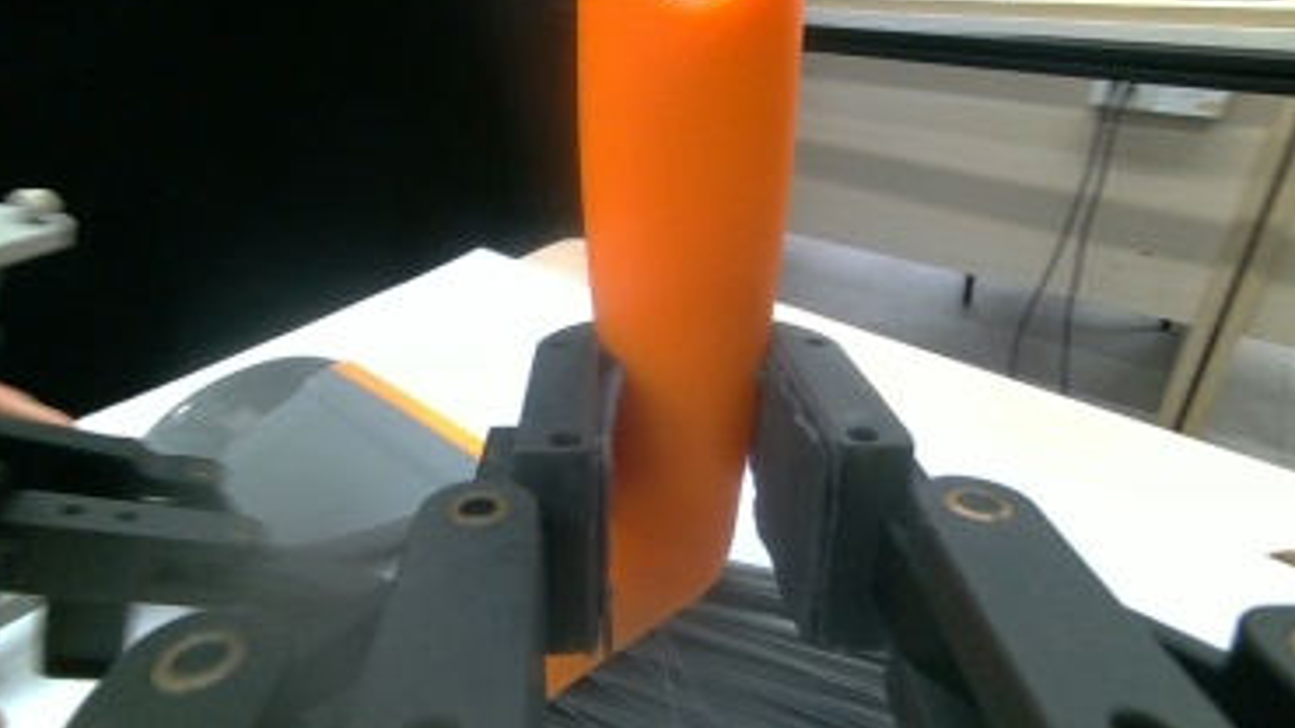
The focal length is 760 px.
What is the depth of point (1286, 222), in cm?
112.0
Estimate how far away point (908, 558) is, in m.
0.069
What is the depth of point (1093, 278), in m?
1.313
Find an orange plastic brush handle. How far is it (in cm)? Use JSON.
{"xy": [687, 54], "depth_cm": 7.5}
